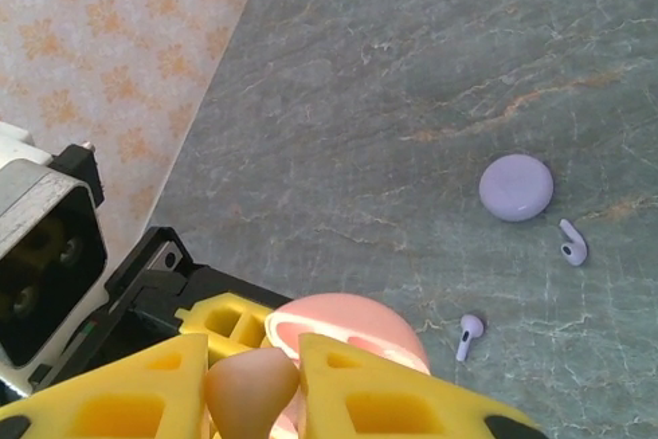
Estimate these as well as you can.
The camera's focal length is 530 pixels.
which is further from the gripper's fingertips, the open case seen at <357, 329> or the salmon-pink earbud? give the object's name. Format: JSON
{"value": "open case"}

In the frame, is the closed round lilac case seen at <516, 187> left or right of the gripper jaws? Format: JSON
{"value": "right"}

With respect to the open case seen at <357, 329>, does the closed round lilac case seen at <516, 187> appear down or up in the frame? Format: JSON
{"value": "up"}

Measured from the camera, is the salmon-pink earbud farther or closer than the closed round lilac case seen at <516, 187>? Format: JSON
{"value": "closer"}

